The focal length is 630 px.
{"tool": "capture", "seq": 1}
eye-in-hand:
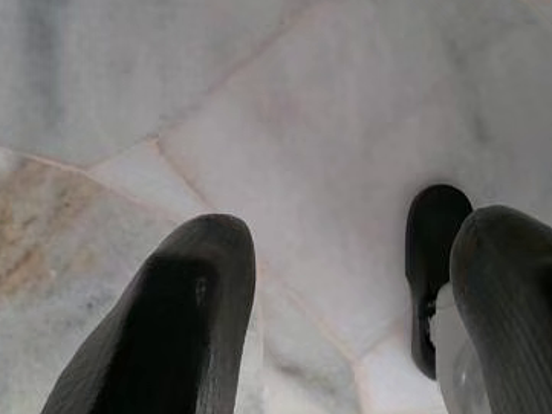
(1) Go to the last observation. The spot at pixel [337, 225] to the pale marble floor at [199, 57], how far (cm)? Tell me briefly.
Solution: It comes to 23.7 cm.
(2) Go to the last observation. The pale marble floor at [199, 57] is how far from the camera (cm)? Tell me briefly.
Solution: Estimated at 68.3 cm.
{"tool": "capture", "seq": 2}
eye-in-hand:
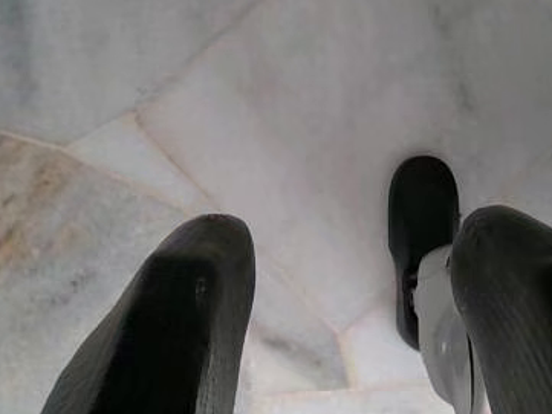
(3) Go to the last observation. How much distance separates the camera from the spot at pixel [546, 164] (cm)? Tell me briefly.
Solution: Looks like 62.7 cm.
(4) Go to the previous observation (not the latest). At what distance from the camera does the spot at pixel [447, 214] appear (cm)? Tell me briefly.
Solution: I'd say 62.8 cm.
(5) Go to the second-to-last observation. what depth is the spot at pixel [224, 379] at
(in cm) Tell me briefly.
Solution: Estimated at 7.6 cm.
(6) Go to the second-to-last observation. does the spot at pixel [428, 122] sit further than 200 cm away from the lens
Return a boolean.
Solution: false
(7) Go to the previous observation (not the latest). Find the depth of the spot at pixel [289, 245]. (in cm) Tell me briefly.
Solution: 67.4 cm.
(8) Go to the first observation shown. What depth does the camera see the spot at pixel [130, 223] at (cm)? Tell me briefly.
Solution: It's about 69.9 cm away.
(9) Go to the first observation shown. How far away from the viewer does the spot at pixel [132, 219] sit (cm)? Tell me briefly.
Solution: I'd say 69.8 cm.
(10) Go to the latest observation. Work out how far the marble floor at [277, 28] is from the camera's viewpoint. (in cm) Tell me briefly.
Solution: Around 65.0 cm.
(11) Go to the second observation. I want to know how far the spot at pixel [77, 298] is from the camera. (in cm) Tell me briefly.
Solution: Estimated at 70.6 cm.
